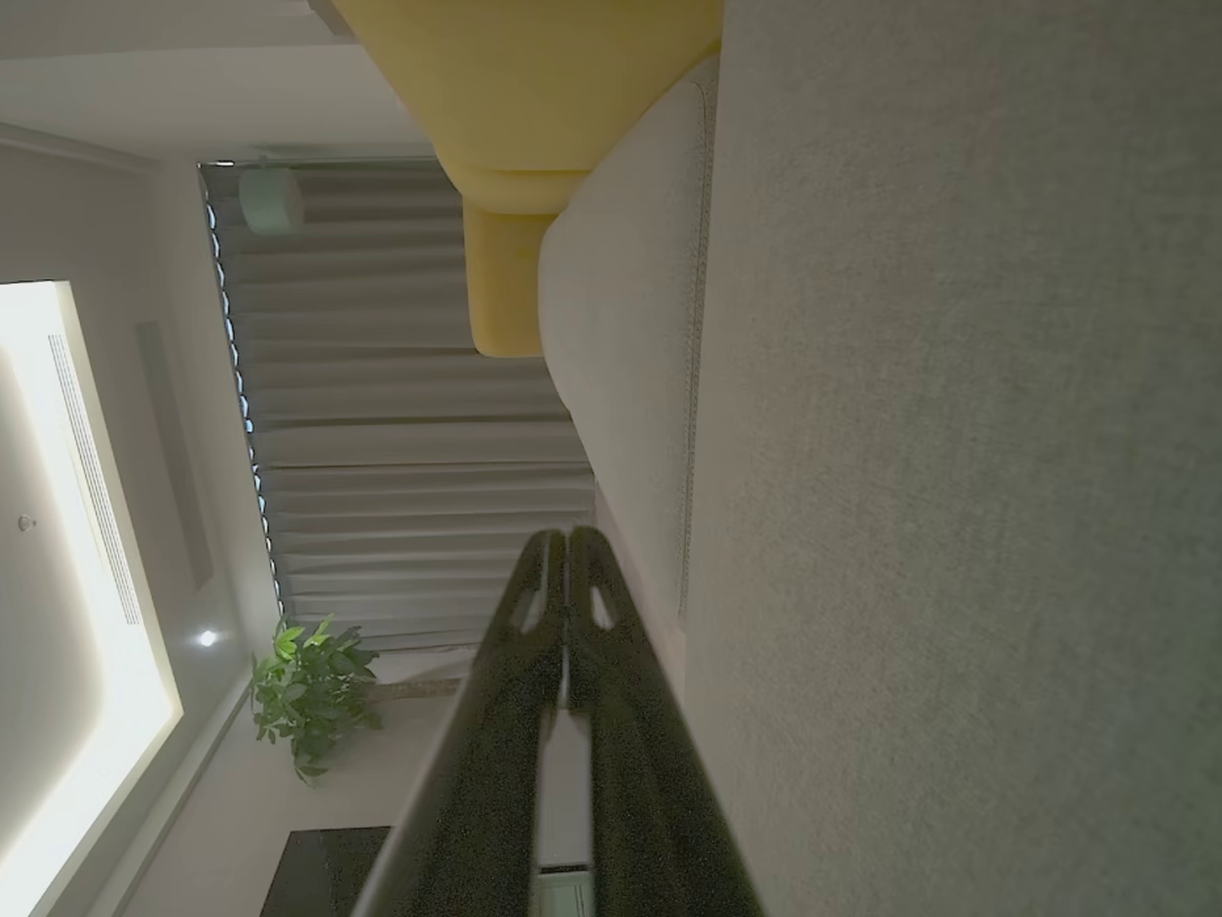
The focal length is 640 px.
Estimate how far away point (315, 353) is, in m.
3.711
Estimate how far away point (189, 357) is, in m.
3.507
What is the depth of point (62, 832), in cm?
213.3
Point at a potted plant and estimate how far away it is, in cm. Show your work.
Position in the image: (316, 678)
Opposite edges: (310, 635), (320, 774)
Apparent size = √((320 - 310)² + (774 - 635)²) = 139 px
Physical size ≈ 72.2 cm
Depth = focal length × physical size / apparent size = 640 × 72.2 / 139 = 332.4 cm
